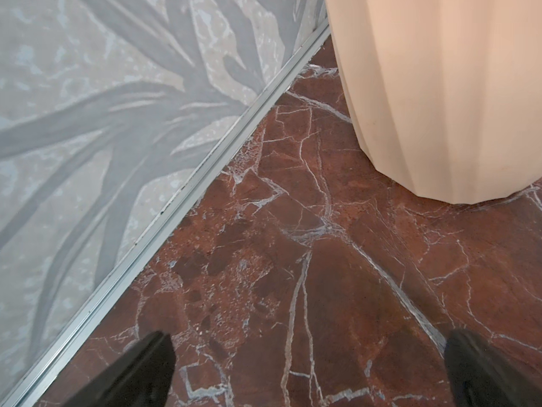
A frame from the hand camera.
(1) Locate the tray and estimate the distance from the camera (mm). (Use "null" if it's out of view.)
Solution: null
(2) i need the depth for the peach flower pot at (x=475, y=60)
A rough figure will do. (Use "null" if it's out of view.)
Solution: 87mm
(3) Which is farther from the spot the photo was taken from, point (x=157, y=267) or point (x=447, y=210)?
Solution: Point (x=157, y=267)
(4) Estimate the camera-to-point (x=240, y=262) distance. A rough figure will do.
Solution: 220mm
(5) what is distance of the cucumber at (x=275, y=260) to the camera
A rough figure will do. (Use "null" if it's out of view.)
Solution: null
